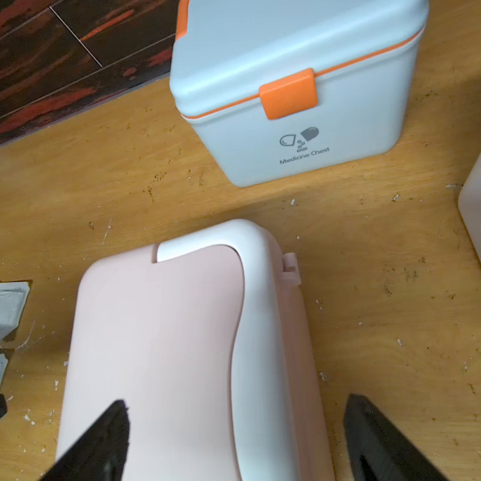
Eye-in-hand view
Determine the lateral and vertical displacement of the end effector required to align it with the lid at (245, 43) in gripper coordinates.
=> 0.009 m to the right, then 0.127 m up
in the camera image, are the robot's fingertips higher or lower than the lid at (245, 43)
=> lower
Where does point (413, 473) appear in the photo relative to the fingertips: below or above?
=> below
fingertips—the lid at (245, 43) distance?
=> around 0.255 m
